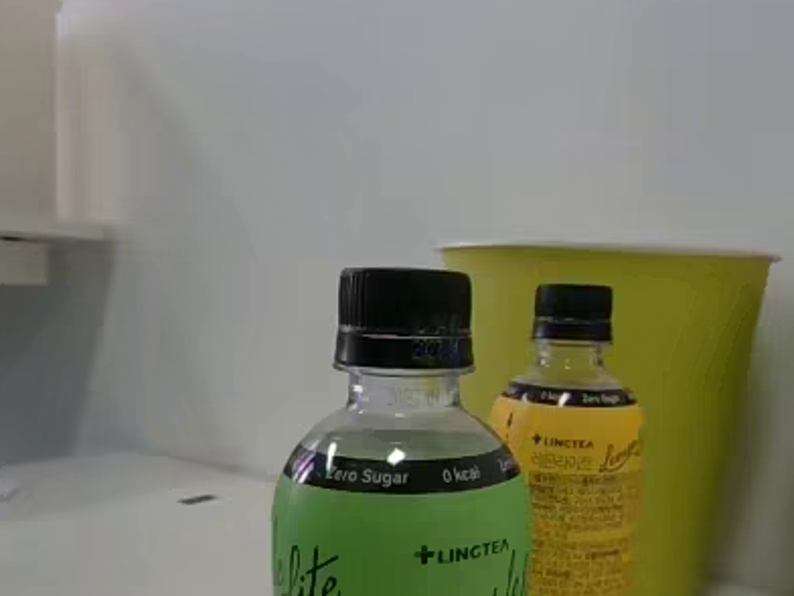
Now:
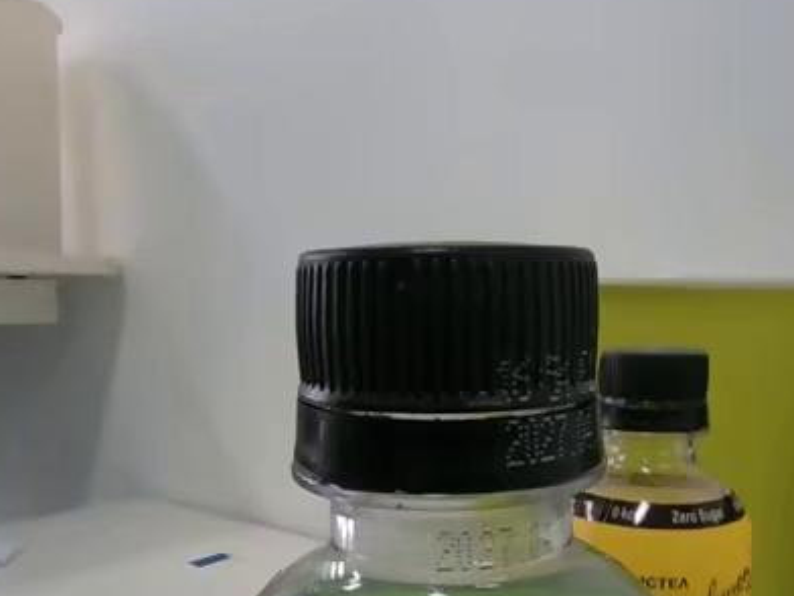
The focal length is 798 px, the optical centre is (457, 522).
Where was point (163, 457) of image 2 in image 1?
[148, 411]
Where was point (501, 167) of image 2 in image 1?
[467, 153]
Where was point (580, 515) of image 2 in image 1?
[517, 398]
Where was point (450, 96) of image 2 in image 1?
[424, 89]
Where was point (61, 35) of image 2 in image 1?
[60, 13]
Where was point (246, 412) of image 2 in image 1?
[230, 369]
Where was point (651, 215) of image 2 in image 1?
[593, 199]
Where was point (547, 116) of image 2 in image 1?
[508, 111]
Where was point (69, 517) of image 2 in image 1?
[60, 464]
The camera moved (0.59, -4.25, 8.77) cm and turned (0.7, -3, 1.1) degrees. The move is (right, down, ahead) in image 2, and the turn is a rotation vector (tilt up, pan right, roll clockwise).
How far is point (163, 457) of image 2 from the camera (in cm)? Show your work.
In image 1: (148, 411)
Lens distortion: small
With the camera's turn undone = (148, 411) rotated by (-0.7, 3, -1.1) degrees = (194, 428)
Parallax in x = 194 - 163 = 31 px
Pixels from centre = 194 - 457 = -263 px
Depth = (focal length · move right - pixels from centre · move ahead) / parallax = (798 · 0.59 - (-263) · 8.77) / 31 = (470.82 - (-2306.51)) / 31 = 2777.33 / 31 = 89.6 cm
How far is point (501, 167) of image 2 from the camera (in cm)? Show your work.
In image 1: (467, 153)
Lens distortion: small
With the camera's turn undone = (467, 153) rotated by (-0.7, 3, -1.1) degrees = (502, 164)
Parallax in y = 164 - 167 = -3 px, too small to triangulate
Estimated depth ≈ 56.0 cm
